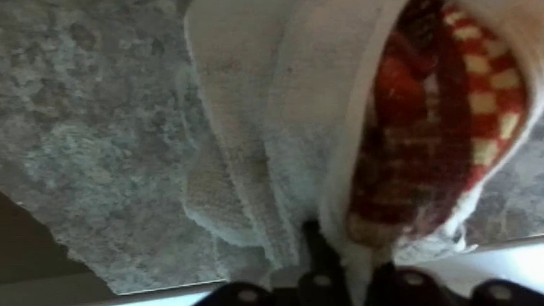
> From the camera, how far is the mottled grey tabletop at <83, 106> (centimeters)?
It's about 32.3 centimeters away.
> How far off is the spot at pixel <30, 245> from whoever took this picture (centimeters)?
Depth: 63.9 centimeters.
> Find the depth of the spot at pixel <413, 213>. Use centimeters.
That's 15.1 centimeters.
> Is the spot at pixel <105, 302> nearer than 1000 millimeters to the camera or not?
Yes
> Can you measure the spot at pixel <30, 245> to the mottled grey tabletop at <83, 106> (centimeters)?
Roughly 39.3 centimeters in a straight line.
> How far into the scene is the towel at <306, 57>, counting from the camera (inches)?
I'd estimate 6.4 inches.
